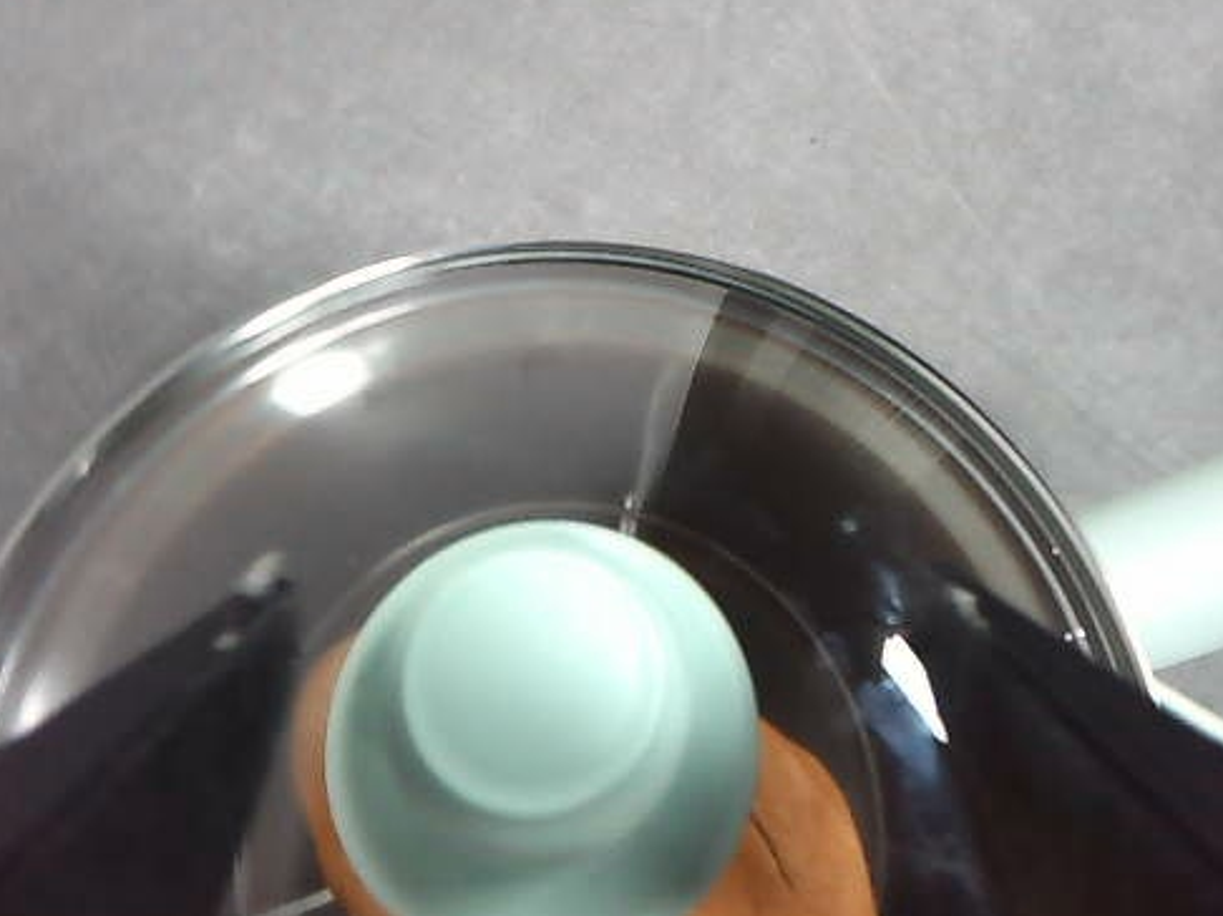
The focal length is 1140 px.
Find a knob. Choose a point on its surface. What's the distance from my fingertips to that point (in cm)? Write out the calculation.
Where the fingertips would meet: at (616, 605), depth ≈ 12.3 cm
Knob: at (537, 720), depth ≈ 10.7 cm
Forward = object depth − fingertip depth = 10.7 − 12.3 = -1.6 cm
Right of the fingertips ≈ -0.8 cm
Down from the fingertips ≈ 0.7 cm
Distance = √(forward² + right² + down²) = √((-1.6)² + (-0.8)² + 0.7²) = 1.9 cm
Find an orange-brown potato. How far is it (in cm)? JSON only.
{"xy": [798, 851], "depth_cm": 14.7}
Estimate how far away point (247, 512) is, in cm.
18.0
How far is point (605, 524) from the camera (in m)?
0.207
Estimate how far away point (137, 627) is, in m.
0.172
